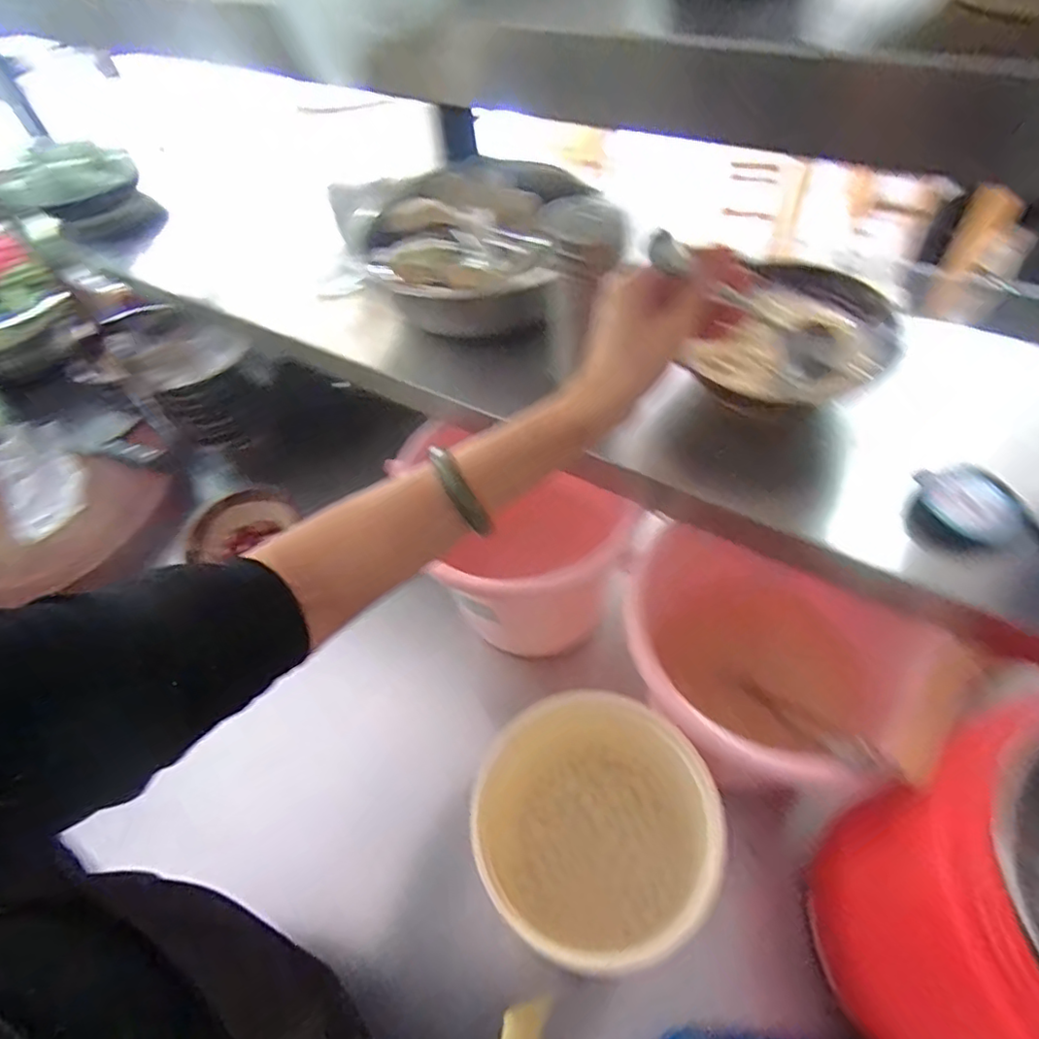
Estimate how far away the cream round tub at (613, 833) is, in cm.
53.2
